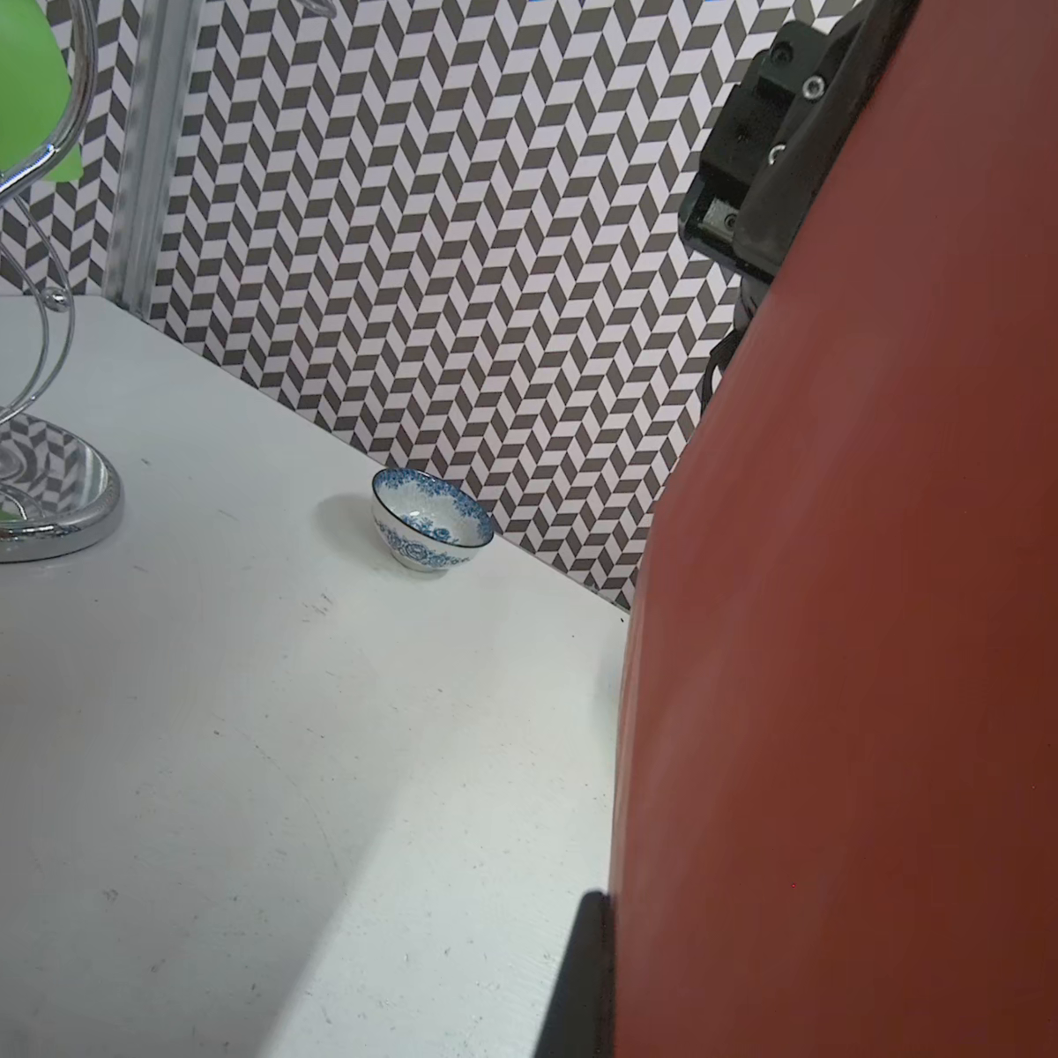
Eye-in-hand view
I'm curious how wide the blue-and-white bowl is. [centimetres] 12.1 cm
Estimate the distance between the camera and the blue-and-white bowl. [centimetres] 52.6 cm
